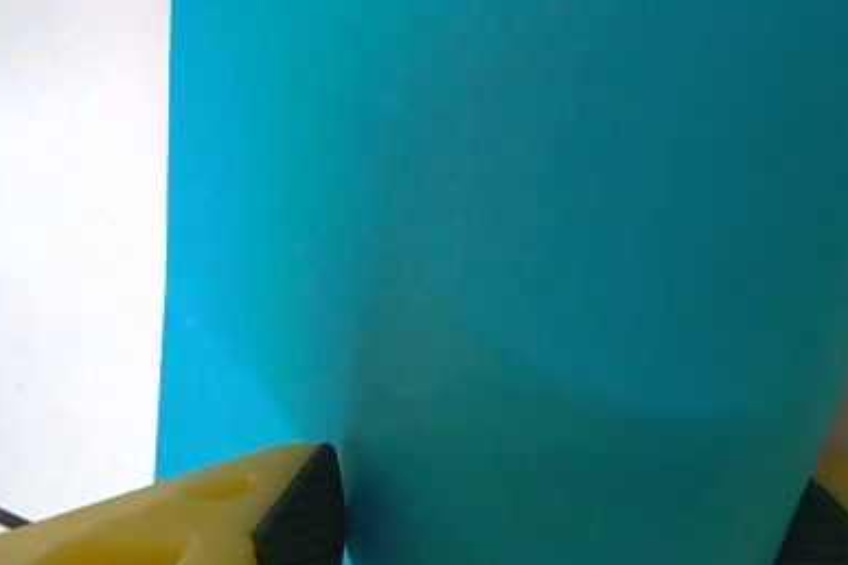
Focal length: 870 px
Tell me how far the end effector's fingertips are from the paper @ x=605, y=71.
(A) 0.022 m
(B) 0.099 m
(C) 0.047 m
(D) 0.011 m
C
